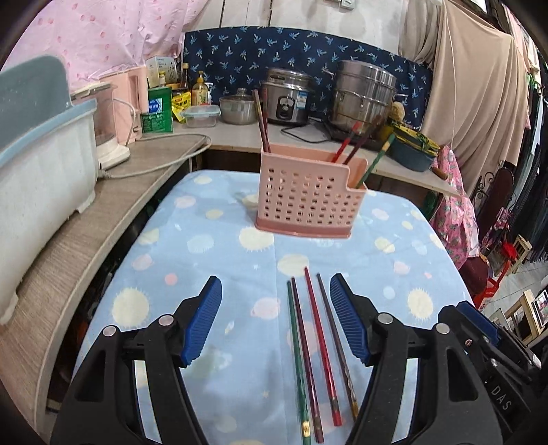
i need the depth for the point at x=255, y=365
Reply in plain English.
Maybe 20.2 cm.
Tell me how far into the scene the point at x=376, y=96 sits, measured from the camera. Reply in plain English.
About 65.1 cm.
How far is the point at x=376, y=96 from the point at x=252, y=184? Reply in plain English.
Estimated: 62.4 cm.
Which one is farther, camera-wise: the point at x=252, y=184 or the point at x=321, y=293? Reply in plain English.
That's the point at x=252, y=184.
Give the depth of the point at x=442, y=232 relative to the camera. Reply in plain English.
It's roughly 78.2 cm from the lens.
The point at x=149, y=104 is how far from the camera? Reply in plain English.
That's 52.8 cm.
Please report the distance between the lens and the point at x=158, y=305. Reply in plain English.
The camera is 23.9 cm from the point at x=158, y=305.
